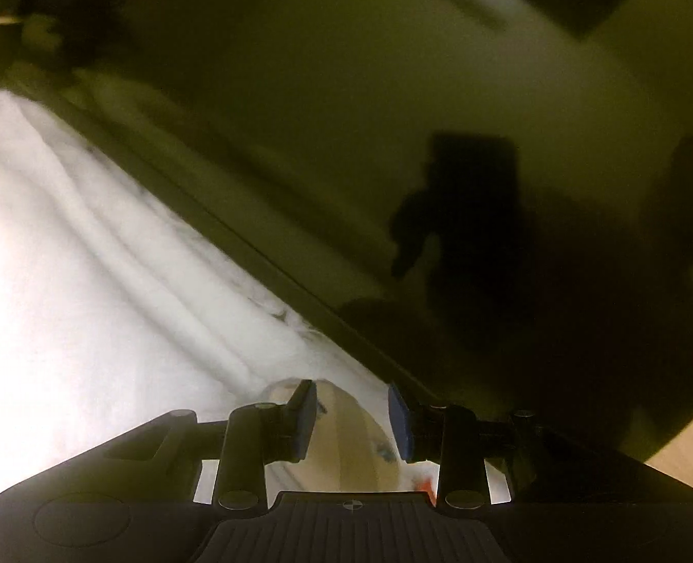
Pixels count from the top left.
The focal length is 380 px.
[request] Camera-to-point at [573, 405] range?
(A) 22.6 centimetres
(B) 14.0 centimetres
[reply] A
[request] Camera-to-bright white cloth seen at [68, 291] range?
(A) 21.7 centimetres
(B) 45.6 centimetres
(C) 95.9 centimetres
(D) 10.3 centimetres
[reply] A
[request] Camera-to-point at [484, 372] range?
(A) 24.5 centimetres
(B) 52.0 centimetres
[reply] A
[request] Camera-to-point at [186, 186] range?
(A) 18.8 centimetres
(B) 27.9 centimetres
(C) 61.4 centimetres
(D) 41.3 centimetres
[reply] B
